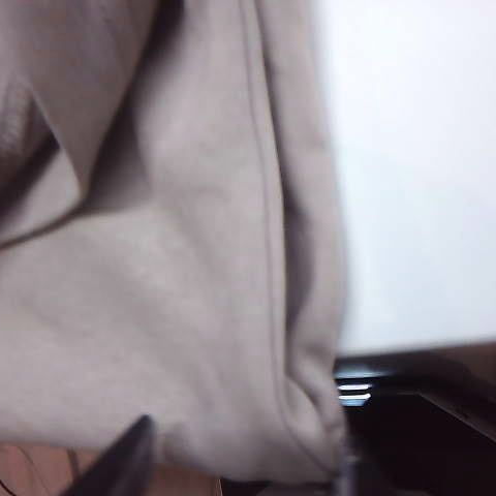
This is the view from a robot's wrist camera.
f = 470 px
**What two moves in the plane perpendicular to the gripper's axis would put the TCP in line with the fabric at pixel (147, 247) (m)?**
To line the gripper up with the fabric at pixel (147, 247) in its own frame, it should move 0.024m left and 0.024m up.

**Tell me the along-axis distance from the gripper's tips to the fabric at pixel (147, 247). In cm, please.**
3.1cm along the approach axis.

